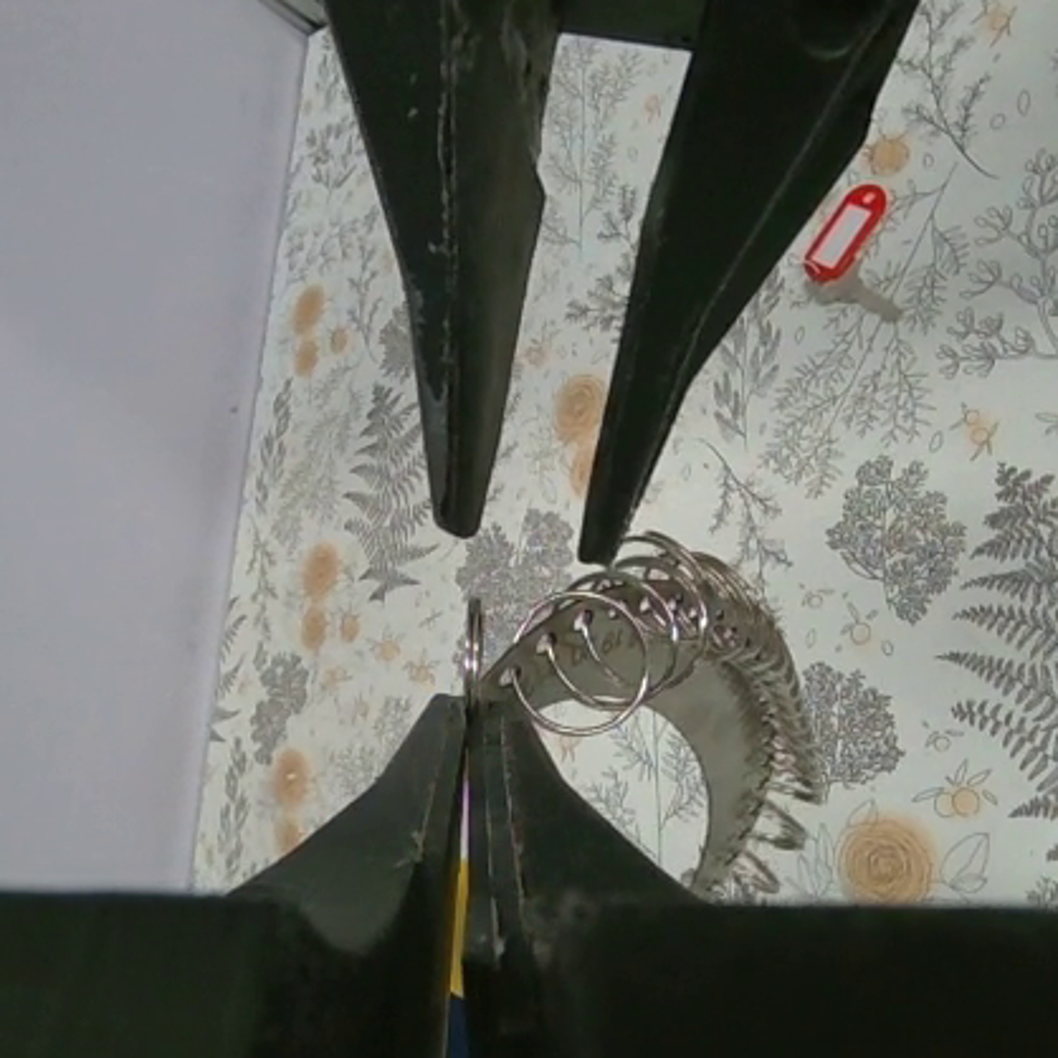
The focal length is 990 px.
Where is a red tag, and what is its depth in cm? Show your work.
Location: (861, 213)
Endpoints: (813, 280), (877, 188)
Span in the image = sqrt((877 - 813)^2 + (280 - 188)^2) = 112 px
Real span: about 4.9 cm
Depth = focal length * real span / span in the image = 990 * 4.9 / 112 = 43.3 cm
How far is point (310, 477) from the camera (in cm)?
72.8
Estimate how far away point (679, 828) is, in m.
0.473
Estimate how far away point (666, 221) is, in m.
0.108
